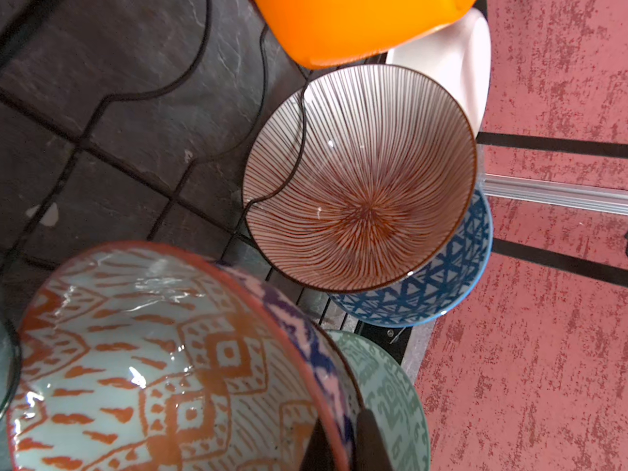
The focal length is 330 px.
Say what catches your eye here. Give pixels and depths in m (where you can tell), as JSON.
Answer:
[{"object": "red-striped bowl", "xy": [358, 177], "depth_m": 0.199}, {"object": "blue-patterned bowl", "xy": [443, 283], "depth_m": 0.194}, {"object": "orange-patterned bowl", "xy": [162, 388], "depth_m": 0.133}, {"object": "green-patterned bowl", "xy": [393, 399]}]

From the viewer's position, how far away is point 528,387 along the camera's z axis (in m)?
0.551

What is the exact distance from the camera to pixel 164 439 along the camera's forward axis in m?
0.131

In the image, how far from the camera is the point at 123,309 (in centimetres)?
11.8

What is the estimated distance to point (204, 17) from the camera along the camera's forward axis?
156mm

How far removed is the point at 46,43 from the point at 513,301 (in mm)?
733

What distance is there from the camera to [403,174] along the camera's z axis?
188 millimetres

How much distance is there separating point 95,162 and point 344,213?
12.2 centimetres

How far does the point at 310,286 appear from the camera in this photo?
0.462 feet

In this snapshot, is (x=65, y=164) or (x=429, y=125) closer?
(x=65, y=164)

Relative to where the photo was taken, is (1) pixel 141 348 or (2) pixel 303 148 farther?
(2) pixel 303 148

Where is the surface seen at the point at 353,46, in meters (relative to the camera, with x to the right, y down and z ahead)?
(0.019, -0.080, 0.150)

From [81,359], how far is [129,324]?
18 mm

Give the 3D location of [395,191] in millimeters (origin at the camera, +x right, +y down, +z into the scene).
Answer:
(49, -24, 190)

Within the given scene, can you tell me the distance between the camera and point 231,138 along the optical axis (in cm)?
18.0

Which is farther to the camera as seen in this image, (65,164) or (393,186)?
(393,186)

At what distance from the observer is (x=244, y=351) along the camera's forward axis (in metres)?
0.128

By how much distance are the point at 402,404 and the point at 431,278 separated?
7.3cm
